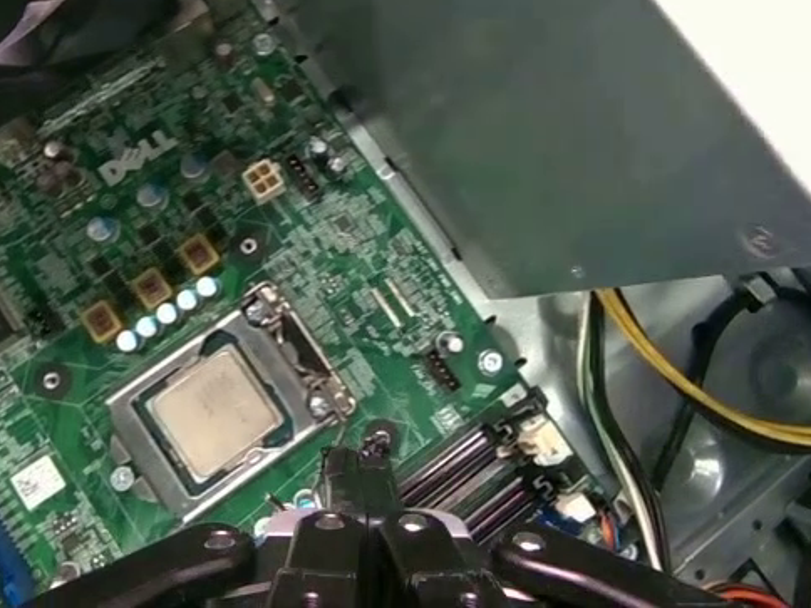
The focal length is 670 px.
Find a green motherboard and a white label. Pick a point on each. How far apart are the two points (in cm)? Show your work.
Green motherboard: at (181, 188), depth ≈ 22.2 cm
White label: at (37, 483), depth ≈ 20.4 cm
Difference across the image ≈ 10.1 cm
Depth difference = 22.2 - 20.4 = 1.8 cm
Total distance = sqrt(difference across the image^2 + depth difference^2) = sqrt(10.1^2 + 1.8^2) = 10.3 cm
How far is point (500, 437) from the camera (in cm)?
20.3
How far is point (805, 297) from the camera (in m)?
0.24
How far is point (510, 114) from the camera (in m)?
0.14
